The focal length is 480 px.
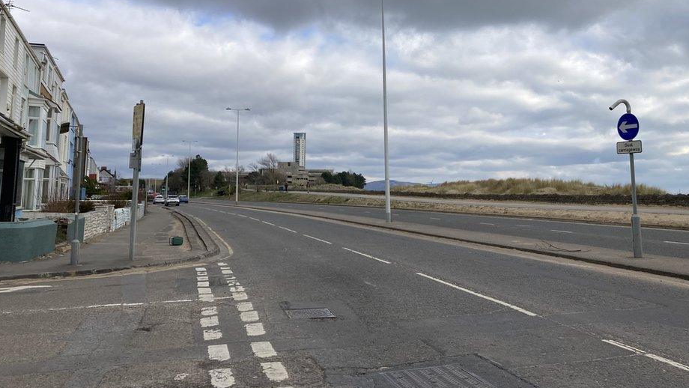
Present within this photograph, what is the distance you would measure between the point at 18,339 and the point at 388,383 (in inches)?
178

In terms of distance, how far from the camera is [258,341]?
576 centimetres

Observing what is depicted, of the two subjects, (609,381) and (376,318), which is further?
(376,318)

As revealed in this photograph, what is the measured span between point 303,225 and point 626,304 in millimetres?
20363

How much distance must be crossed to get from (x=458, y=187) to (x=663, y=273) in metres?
57.6

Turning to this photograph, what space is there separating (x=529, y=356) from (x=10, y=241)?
1191 cm

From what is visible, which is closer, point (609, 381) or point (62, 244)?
point (609, 381)

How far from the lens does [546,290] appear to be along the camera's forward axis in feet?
28.9

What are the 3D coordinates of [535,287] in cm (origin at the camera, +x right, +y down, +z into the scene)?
(358, 174, 908)

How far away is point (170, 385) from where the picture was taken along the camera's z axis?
4396 mm

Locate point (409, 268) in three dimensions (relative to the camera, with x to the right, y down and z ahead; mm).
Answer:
(1519, 1747, 11371)

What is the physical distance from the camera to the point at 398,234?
21165 mm

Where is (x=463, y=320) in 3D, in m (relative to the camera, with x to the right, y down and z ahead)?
(1.66, 1.76, 6.75)

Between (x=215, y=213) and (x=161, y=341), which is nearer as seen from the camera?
(x=161, y=341)

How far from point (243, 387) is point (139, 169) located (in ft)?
30.4

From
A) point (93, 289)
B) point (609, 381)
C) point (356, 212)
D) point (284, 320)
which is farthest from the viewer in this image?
point (356, 212)

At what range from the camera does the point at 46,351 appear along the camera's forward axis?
5364mm

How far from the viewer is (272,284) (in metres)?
9.62

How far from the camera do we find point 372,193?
237 ft

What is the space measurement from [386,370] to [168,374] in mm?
2103

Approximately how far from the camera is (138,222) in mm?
30702

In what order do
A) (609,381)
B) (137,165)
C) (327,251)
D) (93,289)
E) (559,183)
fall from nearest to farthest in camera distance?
1. (609,381)
2. (93,289)
3. (137,165)
4. (327,251)
5. (559,183)

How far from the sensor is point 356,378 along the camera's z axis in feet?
15.0
